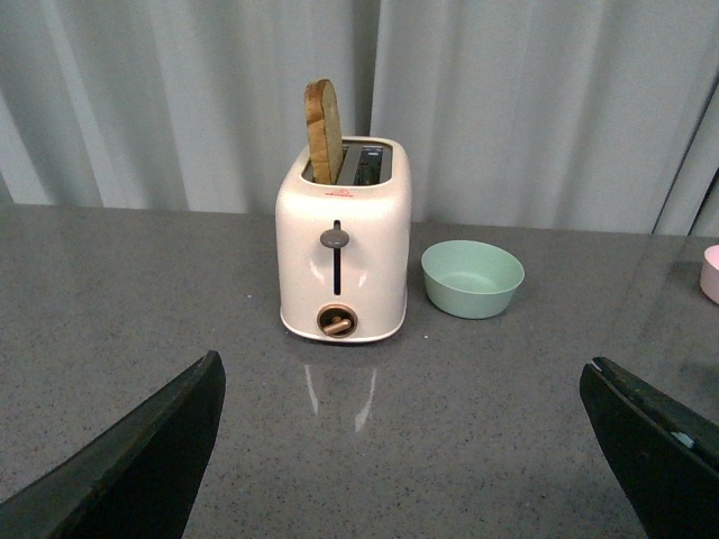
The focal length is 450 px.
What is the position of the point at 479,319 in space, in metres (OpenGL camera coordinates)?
(0.139, -0.050, -0.517)

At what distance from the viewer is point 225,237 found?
2.264 feet

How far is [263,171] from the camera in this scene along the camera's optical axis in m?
0.715

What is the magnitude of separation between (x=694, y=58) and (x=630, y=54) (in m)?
0.081

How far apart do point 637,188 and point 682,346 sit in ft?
1.006

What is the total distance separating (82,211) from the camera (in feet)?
2.514

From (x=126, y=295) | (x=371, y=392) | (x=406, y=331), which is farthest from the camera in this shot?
(x=126, y=295)

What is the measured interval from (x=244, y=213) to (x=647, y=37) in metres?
0.635

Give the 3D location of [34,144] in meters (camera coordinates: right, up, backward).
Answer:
(-0.518, 0.210, -0.708)

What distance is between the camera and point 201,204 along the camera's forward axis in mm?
747

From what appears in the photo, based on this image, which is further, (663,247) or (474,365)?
(663,247)

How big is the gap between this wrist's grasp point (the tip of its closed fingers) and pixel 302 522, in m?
0.262

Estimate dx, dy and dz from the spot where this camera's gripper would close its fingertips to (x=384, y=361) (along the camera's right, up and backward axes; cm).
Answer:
(1.7, -6.5, -35.3)

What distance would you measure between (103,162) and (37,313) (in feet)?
0.935

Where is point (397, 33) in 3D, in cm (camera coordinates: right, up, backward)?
(4.9, 31.1, -57.0)

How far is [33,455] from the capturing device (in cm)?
35.3

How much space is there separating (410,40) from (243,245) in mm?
365

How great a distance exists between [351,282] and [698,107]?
0.569 meters

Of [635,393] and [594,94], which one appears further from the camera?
[594,94]

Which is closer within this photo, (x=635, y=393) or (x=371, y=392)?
(x=635, y=393)

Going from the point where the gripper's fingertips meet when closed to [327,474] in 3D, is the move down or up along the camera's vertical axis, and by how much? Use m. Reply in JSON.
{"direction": "down", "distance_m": 0.131}

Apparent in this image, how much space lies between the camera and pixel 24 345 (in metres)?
0.465

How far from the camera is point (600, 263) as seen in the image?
64.0 centimetres

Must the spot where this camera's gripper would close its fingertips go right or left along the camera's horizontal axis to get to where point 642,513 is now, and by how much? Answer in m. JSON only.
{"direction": "right", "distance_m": 0.044}

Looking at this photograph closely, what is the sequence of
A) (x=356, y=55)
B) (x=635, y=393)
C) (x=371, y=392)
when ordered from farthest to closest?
1. (x=356, y=55)
2. (x=371, y=392)
3. (x=635, y=393)

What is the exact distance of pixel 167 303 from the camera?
1.750 ft

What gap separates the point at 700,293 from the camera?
1.882 ft
